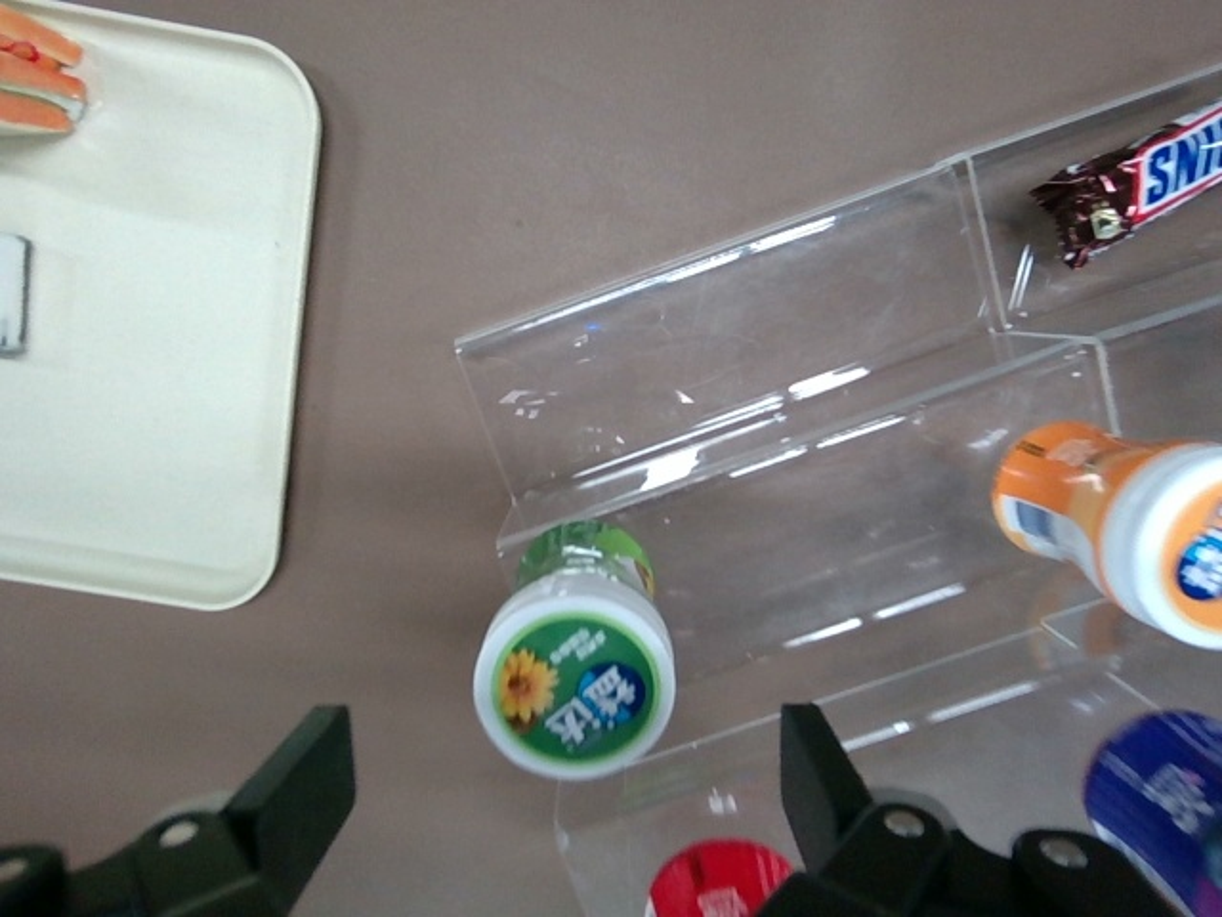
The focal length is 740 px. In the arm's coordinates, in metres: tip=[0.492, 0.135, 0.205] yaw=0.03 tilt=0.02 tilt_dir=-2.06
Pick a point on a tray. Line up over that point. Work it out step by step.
Tray: at (163, 214)
Going straight down, the gripper lands at: (584, 639)
Offset right in the picture ≈ -0.205 m
Offset up in the picture ≈ 0.143 m
Picture right, in the arm's axes = (cos(yaw), sin(yaw)) = (cos(0.03), sin(0.03)) = (1.000, 0.030)
Picture up, in the arm's axes = (-sin(yaw), cos(yaw)) = (-0.030, 1.000)
Move = offset right × picture right + offset up × picture up = -0.205 × (1.000, 0.030) + 0.143 × (-0.030, 1.000) = (-0.209, 0.137) m
New position = tip + move = (0.492, 0.135) + (-0.209, 0.137) = (0.283, 0.272) m
Distance to move = √((-0.209)² + 0.137²) = 0.250 m
Lined up before moving (within 0.02 m)? 0.250 ≥ 0.02, so no
